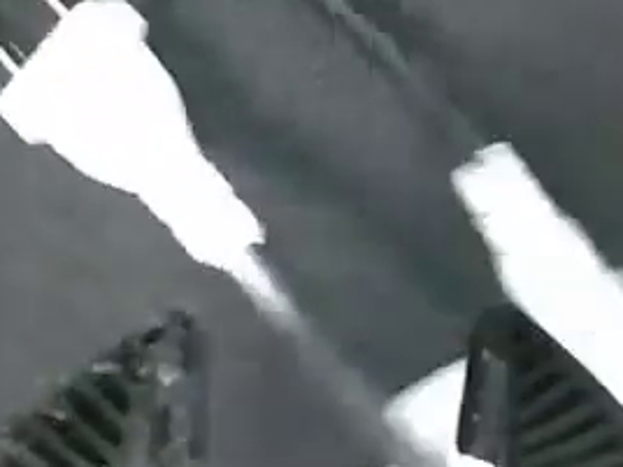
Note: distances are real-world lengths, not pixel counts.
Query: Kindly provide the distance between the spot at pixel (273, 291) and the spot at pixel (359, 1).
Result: 5.5 cm
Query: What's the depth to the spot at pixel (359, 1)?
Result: 15.8 cm
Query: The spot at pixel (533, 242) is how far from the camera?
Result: 17.9 cm
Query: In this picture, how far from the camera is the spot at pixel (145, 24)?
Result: 16.1 cm
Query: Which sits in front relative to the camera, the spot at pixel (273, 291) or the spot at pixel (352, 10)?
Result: the spot at pixel (352, 10)
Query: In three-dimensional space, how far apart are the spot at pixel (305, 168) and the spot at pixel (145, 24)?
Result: 3.5 cm
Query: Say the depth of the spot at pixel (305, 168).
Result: 17.3 cm
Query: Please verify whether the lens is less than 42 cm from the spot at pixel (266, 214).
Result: yes
